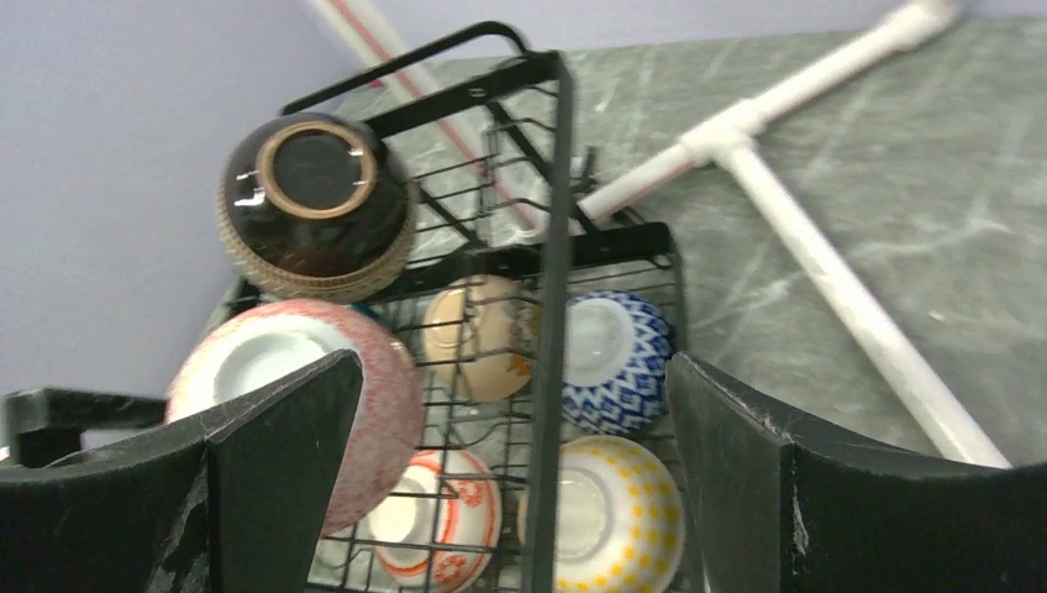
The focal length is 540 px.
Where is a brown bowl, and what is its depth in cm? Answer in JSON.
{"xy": [317, 190], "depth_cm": 26.1}
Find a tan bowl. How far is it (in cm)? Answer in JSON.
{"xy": [499, 326], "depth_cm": 43.3}
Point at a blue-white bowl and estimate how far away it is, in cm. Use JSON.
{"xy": [620, 332], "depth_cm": 38.0}
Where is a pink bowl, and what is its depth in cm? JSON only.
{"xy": [289, 332], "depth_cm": 22.5}
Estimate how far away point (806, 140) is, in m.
0.464
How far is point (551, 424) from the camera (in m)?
0.193
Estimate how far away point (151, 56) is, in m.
0.688
